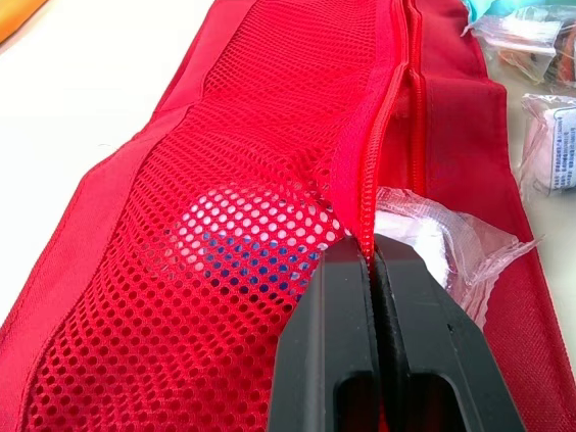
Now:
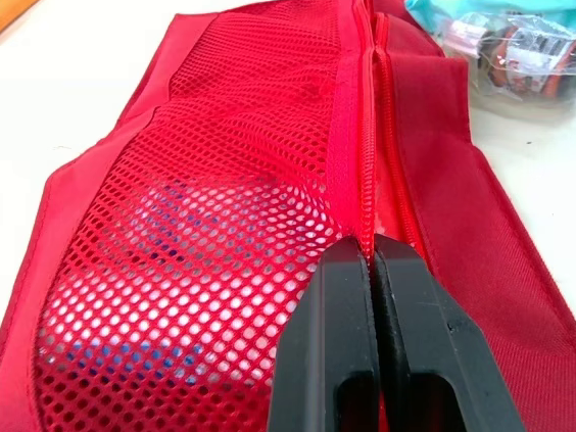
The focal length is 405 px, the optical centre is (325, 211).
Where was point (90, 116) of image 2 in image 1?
[126, 86]
